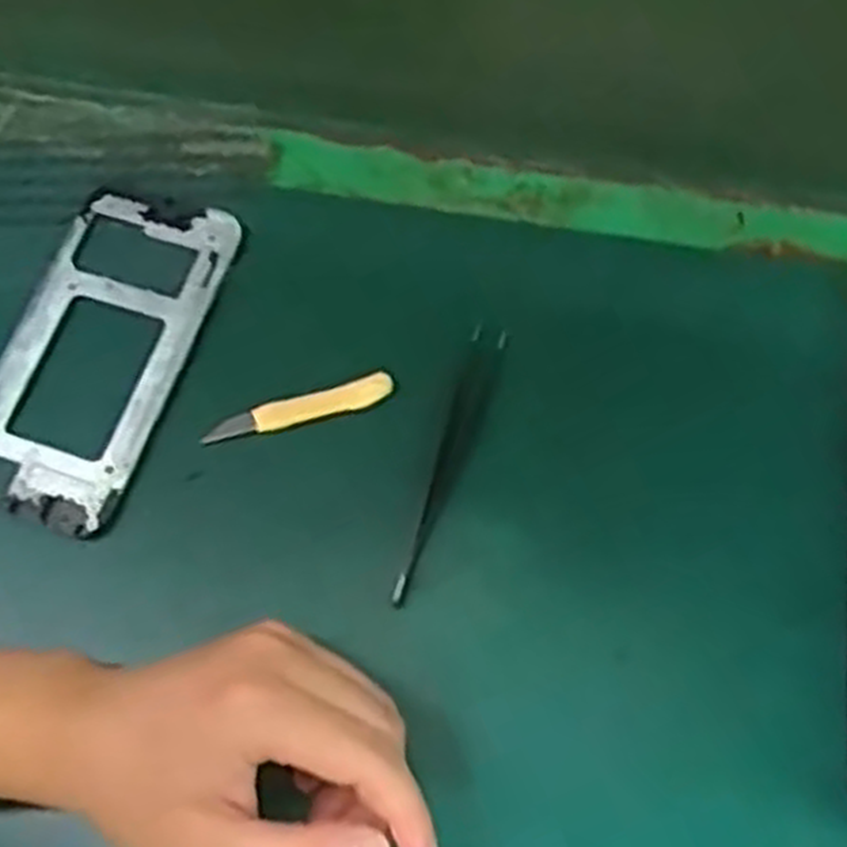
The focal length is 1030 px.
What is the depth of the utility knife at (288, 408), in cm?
43.4
